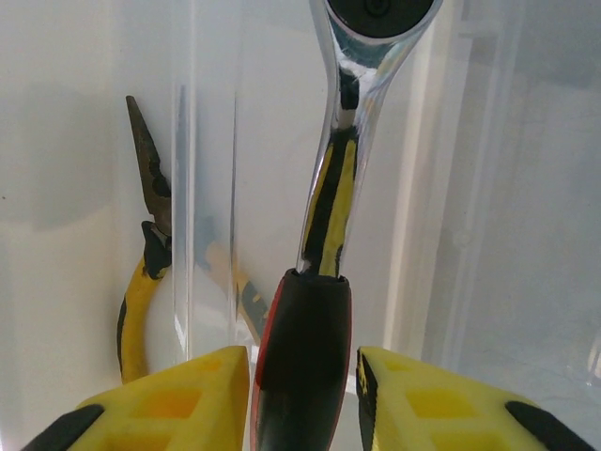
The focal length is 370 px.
The estimated depth of the surface at x=105, y=211 from the camera is 18.7 cm.
Between the surface at x=509, y=78 and the surface at x=130, y=238, the more distant from the lens is the surface at x=130, y=238.
Of the two, the surface at x=52, y=287 and the surface at x=143, y=323, the one nearest the camera is the surface at x=52, y=287.
The camera sees the surface at x=209, y=285 at a depth of 19.0 cm.
The surface at x=52, y=287 and the surface at x=209, y=285 are 6.9 cm apart.
In this image, the depth of the surface at x=522, y=156 is roughly 15.1 cm.
The actual distance between the surface at x=143, y=323 and the surface at x=105, y=211 is close to 6.4 cm.
